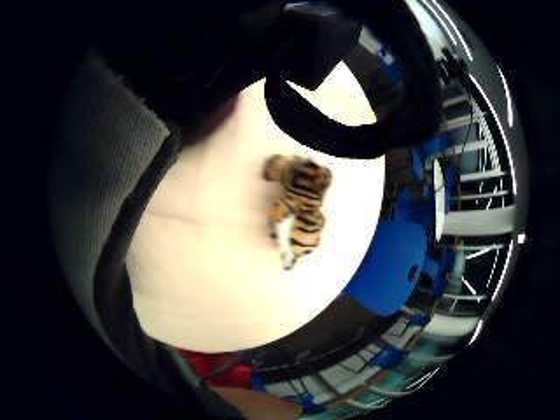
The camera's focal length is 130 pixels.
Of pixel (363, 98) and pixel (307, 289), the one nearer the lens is pixel (307, 289).
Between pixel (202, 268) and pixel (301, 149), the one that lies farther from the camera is pixel (301, 149).
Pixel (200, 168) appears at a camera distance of 17.0 centimeters.
